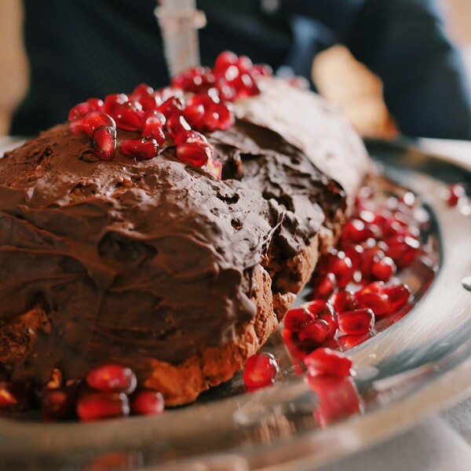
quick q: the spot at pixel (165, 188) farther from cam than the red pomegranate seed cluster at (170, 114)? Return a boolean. False
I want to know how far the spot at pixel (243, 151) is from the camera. Roughly 236 millimeters.
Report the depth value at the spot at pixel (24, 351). Roughly 196 millimeters.
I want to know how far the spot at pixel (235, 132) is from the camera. Roughly 247 millimeters.
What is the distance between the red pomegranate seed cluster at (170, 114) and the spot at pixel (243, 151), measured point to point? Roughly 22 millimeters.
